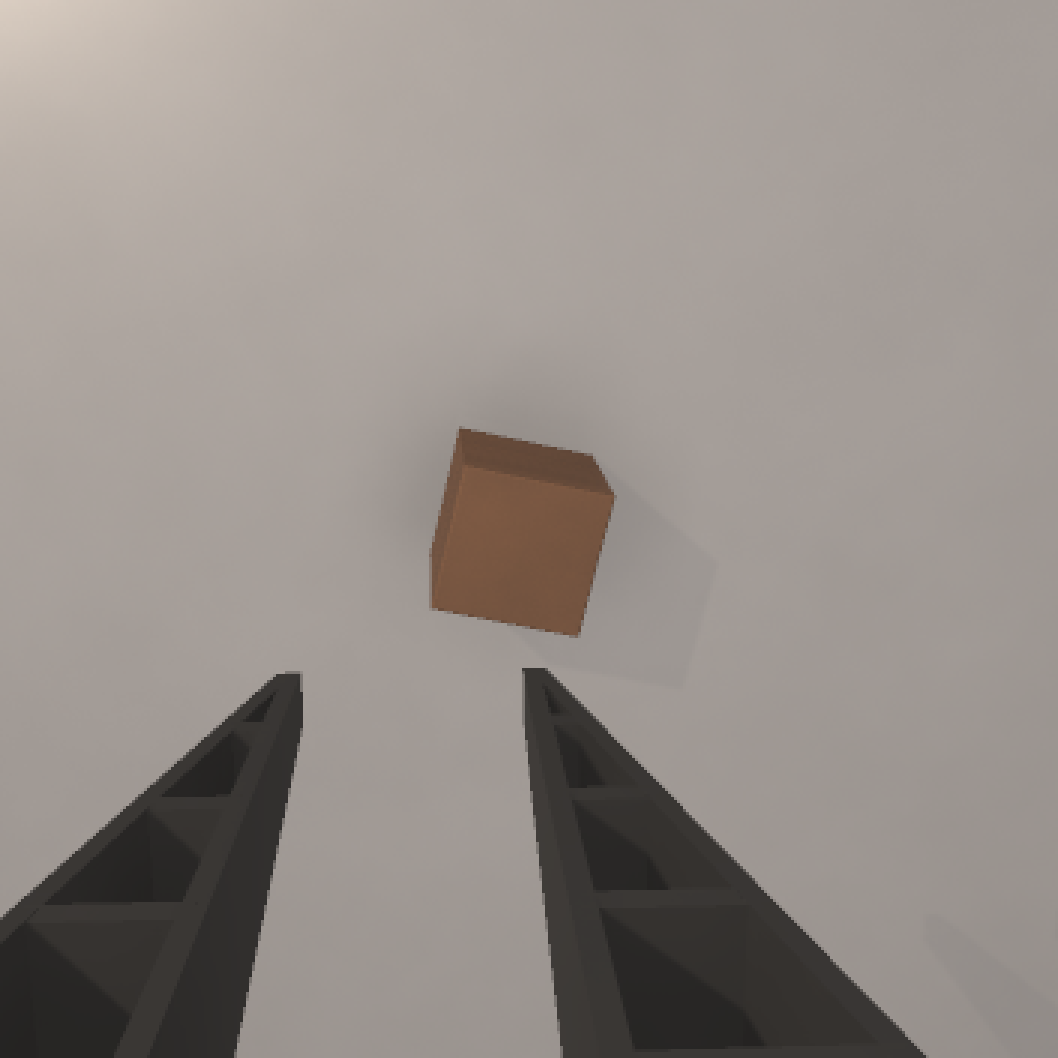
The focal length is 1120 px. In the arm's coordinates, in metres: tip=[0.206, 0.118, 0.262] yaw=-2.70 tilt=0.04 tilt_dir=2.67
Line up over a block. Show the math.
Block: at (520, 531)
Going straight down, the gripper lands at: (415, 408)
Gap right in the image ≈ 0.029 m
Gap up in the image ≈ -0.027 m
Image right, in the arm's axes = (cos(yaw), sin(yaw)) = (cos(-2.70), sin(-2.70)) = (-0.904, -0.427)
Image up, in the arm's axes = (-sin(yaw), cos(yaw)) = (0.427, -0.904)
Move = gap right · image right + gap up · image up = 0.029 · (-0.904, -0.427) + (-0.027) · (0.427, -0.904) = (-0.038, 0.012) m
Goal = tip + move = (0.206, 0.118) + (-0.038, 0.012) = (0.168, 0.130) m
Length of the move = √((-0.038)² + 0.012²) = 0.040 m
Lined up before moving (within 0.02 m)? 0.040 ≥ 0.02, so no
